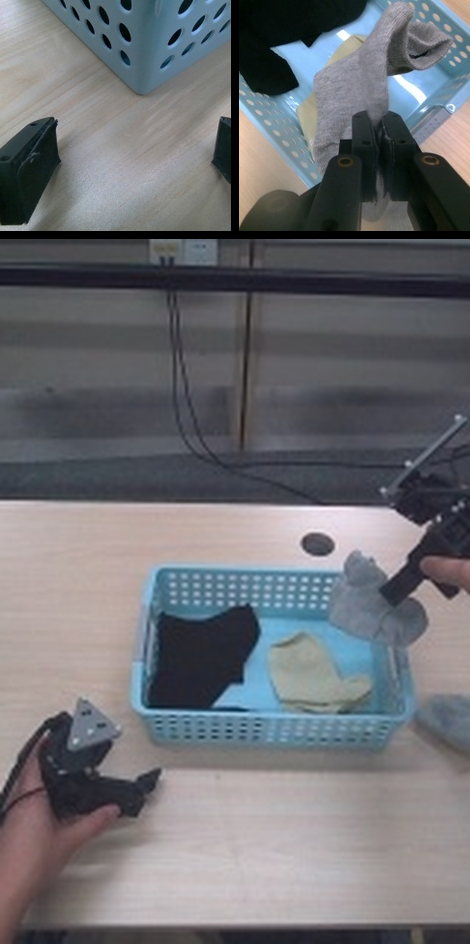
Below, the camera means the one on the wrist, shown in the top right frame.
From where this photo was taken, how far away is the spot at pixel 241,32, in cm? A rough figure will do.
29 centimetres from the camera.
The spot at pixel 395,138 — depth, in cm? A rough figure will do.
About 8 centimetres from the camera.
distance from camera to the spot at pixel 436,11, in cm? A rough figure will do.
Maybe 20 centimetres.
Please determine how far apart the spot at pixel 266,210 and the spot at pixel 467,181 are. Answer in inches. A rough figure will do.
Approximately 11 inches.
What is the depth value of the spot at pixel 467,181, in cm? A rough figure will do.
Close to 26 centimetres.
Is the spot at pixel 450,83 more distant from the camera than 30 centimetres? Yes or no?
no
